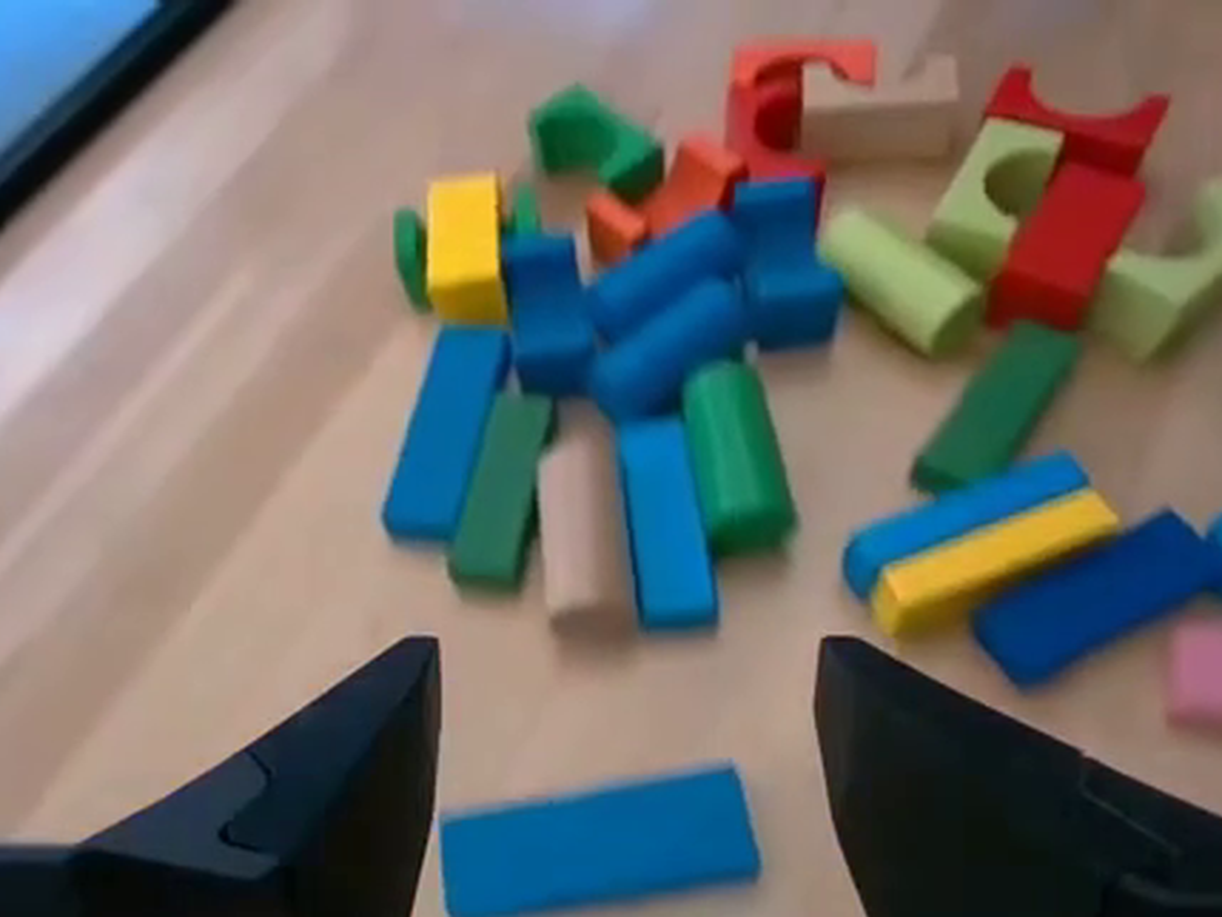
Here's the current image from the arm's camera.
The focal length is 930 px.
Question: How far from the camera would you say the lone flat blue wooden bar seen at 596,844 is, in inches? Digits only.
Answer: 10.5

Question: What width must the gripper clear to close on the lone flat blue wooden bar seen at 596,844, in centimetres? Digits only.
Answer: 3.0

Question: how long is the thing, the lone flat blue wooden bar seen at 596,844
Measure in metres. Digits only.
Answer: 0.091

